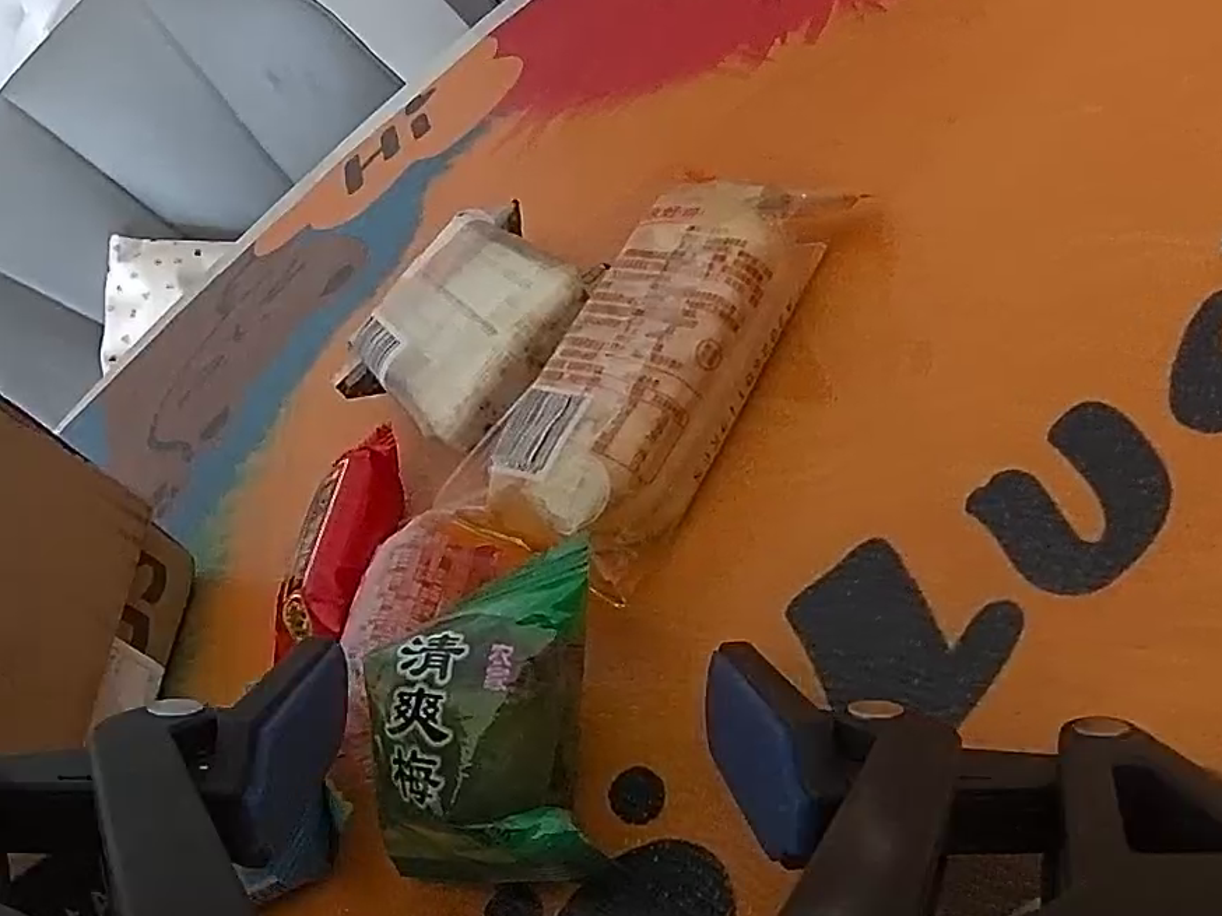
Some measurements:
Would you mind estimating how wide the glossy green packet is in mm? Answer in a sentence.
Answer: Edge to edge, the glossy green packet spans 33mm.
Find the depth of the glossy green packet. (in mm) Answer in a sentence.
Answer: By my estimate, the glossy green packet is 153mm from the camera.
